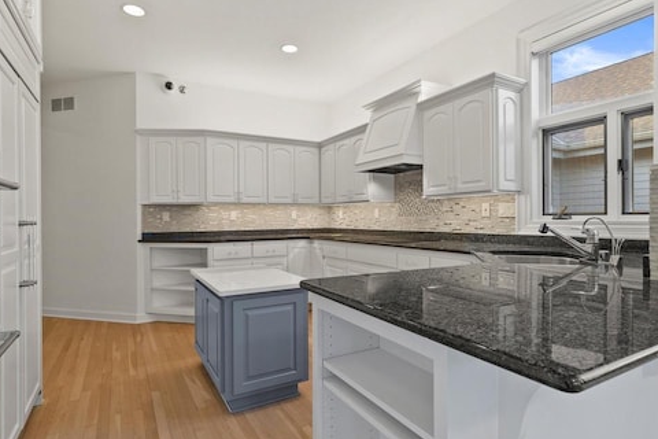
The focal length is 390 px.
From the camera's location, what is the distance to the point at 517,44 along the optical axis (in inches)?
128

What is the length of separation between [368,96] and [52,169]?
4041mm

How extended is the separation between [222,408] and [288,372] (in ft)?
1.48

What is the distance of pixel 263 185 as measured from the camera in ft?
17.2

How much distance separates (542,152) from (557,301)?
2524mm

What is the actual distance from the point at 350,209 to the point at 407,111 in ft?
6.74

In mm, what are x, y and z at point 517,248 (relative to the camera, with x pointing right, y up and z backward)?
(1534, -240, -3169)

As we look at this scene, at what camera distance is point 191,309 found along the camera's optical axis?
4.55 m

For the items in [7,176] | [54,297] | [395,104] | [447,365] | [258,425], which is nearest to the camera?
[447,365]

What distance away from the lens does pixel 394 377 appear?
120 centimetres

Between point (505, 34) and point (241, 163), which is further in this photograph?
point (241, 163)

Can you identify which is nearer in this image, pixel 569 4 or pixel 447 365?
pixel 447 365

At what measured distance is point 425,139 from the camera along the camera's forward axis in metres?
3.72

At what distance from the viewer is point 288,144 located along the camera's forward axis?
542cm

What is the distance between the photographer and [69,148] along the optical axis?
4813mm

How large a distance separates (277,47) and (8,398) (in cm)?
361

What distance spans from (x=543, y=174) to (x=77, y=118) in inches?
204

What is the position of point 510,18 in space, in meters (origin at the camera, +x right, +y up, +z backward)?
(1.53, 1.69, -3.29)

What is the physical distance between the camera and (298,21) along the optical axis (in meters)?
3.56

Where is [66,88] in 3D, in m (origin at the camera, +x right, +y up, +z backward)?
(-3.24, 1.62, -4.86)

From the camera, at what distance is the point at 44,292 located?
4.83 metres

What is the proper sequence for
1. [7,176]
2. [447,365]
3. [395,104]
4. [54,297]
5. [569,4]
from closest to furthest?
[447,365] → [7,176] → [569,4] → [395,104] → [54,297]

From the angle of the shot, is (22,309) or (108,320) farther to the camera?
(108,320)
